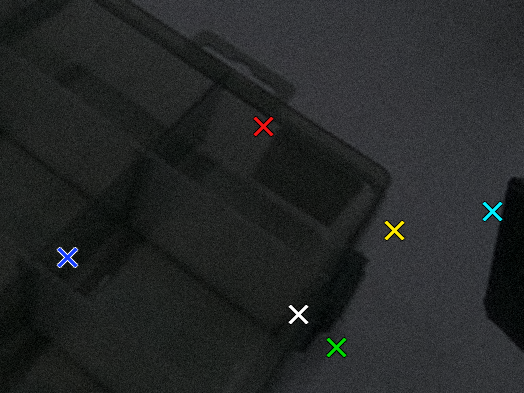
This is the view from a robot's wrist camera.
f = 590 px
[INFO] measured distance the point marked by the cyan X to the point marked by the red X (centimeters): 11.9
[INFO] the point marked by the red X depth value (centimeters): 21.1
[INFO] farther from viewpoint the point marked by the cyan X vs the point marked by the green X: point marked by the cyan X
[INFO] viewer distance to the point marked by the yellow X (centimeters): 24.6
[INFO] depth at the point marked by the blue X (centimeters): 18.0
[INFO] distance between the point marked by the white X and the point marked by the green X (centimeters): 4.2
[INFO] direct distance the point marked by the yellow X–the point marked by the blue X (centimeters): 13.1
